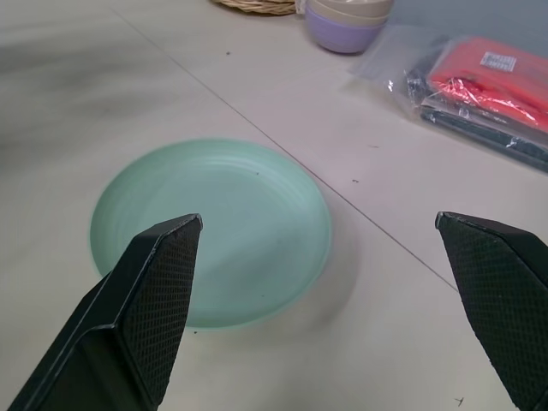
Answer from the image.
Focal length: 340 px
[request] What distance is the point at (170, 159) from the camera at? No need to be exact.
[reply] 13 inches
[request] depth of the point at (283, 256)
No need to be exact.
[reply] 10 inches
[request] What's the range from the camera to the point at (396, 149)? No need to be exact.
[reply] 16 inches
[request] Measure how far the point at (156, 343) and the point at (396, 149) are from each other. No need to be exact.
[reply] 15 inches
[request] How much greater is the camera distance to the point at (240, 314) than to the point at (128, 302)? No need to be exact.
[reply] 7 inches
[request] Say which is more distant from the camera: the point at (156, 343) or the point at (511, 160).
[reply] the point at (511, 160)
